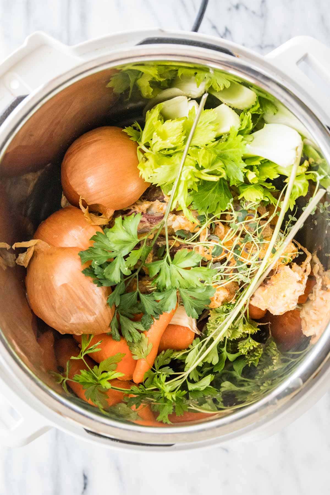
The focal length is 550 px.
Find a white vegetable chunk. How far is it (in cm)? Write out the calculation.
Position in the image: (275, 144)
Edge pixels: (247, 142), (302, 146)
Span in pixels = √((302 − 247)² + (146 − 142)²) = 55 px
Physical span ≈ 3.9 cm
Distance = focal length × physical span / span in pixels = 550 × 3.9 / 55 = 39.0 cm
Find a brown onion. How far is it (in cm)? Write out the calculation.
Position in the image: (66, 292)
Edge pixels: (33, 253), (100, 333)
Span in pixels = √((100 − 33)² + (333 − 253)²) = 104 px
Physical span ≈ 7.7 cm
Distance = focal length × physical span / span in pixels = 550 × 7.7 / 104 = 40.7 cm
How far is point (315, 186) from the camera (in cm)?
39.8
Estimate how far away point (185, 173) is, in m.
0.394
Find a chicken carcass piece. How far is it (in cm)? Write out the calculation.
Position in the image: (282, 288)
Edge pixels: (260, 308), (310, 257)
Span in pixels = √((310 − 260)² + (308 − 257)²) = 71 px
Physical span ≈ 5.5 cm
Distance = focal length × physical span / span in pixels = 550 × 5.5 / 71 = 42.6 cm
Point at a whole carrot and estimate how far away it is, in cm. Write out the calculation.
Position in the image: (155, 341)
Edge pixels: (136, 382), (176, 305)
Span in pixels = √((176 − 136)² + (382 − 305)²) = 87 px
Physical span ≈ 6.8 cm
Distance = focal length × physical span / span in pixels = 550 × 6.8 / 87 = 43.0 cm
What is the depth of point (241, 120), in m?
0.398
